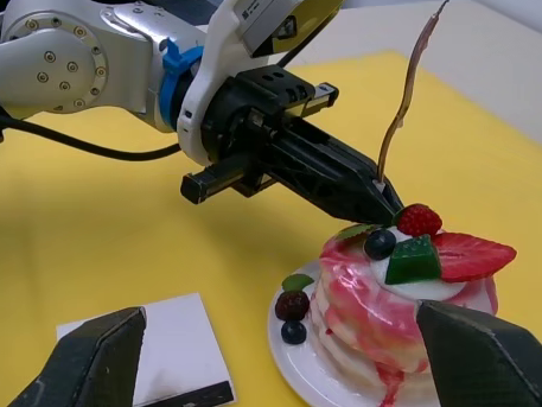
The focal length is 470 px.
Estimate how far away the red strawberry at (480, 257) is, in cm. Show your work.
Physical size ~ 3.2 cm
Edge pixels: (439, 257), (514, 257)
Size in pixels = 514 - 439 = 75 px
Distance from the camera = focal length * physical size / size in pixels = 470 * 3.2 / 75 = 20.1 cm
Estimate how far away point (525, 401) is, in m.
0.066
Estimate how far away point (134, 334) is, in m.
0.096
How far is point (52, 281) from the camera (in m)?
0.295
